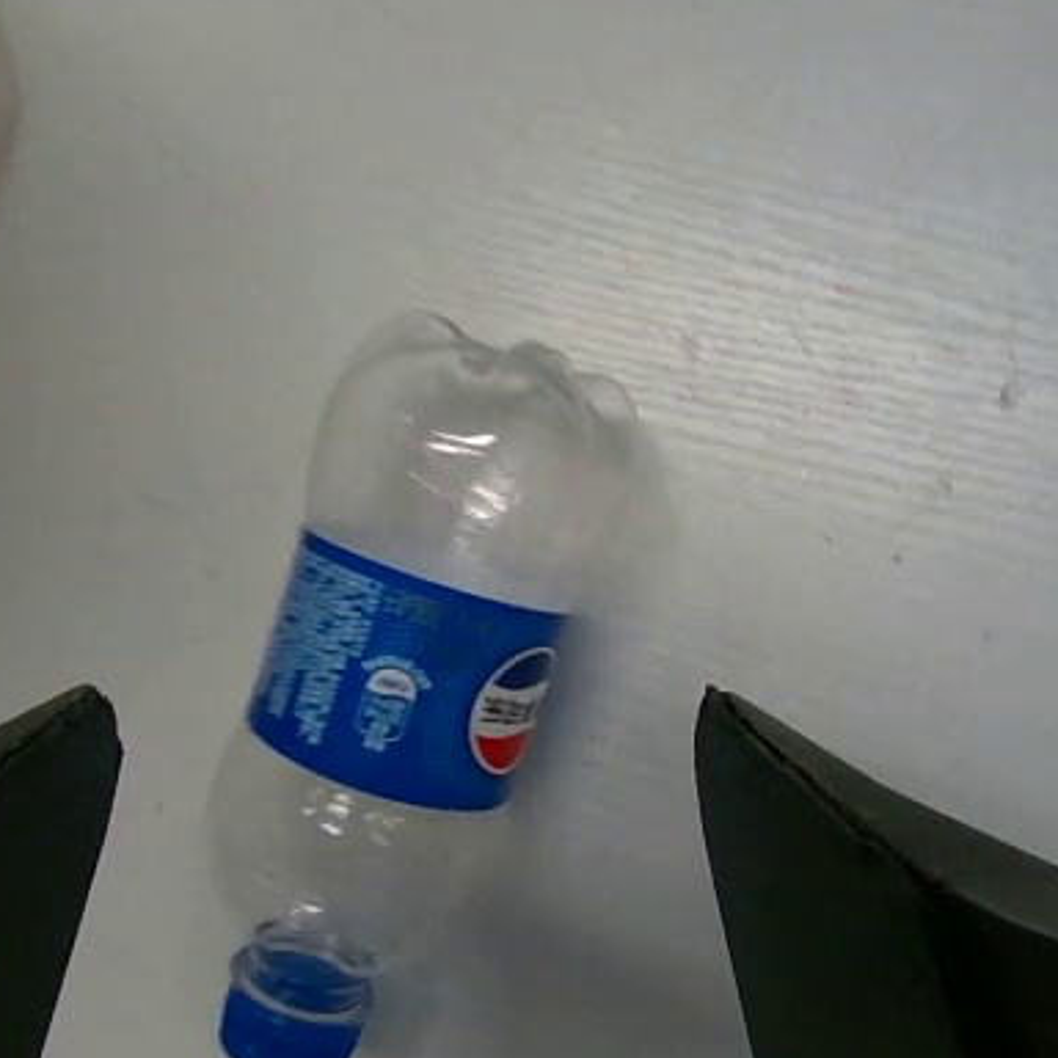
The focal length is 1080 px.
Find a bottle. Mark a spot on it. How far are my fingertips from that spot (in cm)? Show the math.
Where the fingertips would meet: pixel (404, 718), depth ≈ 14.9 cm
Bottle: pixel (469, 458), depth ≈ 20.0 cm
Forward = object depth - fingertip depth = 20.0 - 14.9 = 5.1 cm
Right of the fingertips ≈ 1.0 cm
Down from the fingertips ≈ -4.2 cm
Distance = √(forward² + right² + down²) = √(5.1² + 1.0² + (-4.2)²) = 6.7 cm
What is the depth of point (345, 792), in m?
0.203
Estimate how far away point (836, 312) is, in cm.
22.6
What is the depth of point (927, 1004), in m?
0.080
